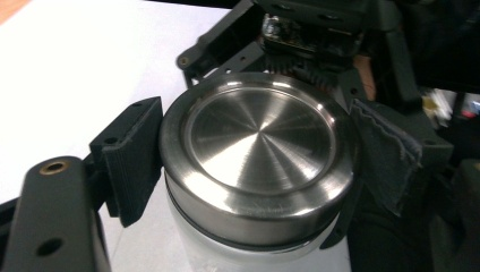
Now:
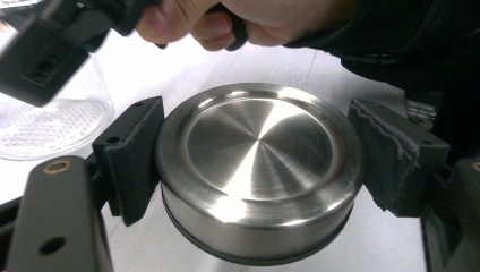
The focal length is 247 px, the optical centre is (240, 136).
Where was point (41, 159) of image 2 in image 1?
hidden
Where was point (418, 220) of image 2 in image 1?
hidden
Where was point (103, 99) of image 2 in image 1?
[60, 147]
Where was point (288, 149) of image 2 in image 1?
moved
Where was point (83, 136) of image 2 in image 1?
hidden
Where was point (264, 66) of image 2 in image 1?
hidden
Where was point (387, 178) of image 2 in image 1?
on the gripper
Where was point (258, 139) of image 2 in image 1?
moved
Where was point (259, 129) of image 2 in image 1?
moved
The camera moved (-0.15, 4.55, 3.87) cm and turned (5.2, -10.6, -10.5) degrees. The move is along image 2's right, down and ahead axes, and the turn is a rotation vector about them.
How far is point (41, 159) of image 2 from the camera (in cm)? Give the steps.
In image 1: hidden, so can't triangulate
Depth by eye ≈ 20.5 cm
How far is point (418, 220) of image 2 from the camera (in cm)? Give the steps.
In image 1: hidden, so can't triangulate
Depth by eye ≈ 17.9 cm
